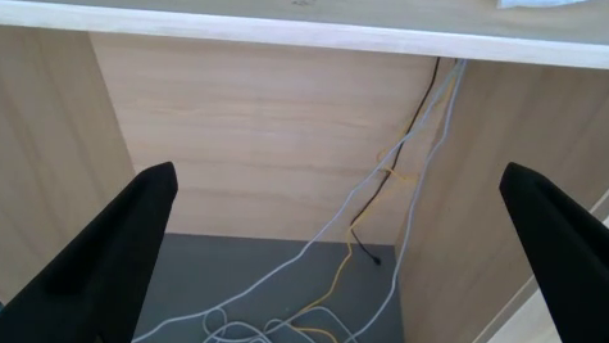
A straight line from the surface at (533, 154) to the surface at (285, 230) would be 87 centimetres long.
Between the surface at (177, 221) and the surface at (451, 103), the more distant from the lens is the surface at (177, 221).
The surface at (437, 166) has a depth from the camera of 103 centimetres.
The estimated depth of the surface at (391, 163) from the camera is 113 centimetres.
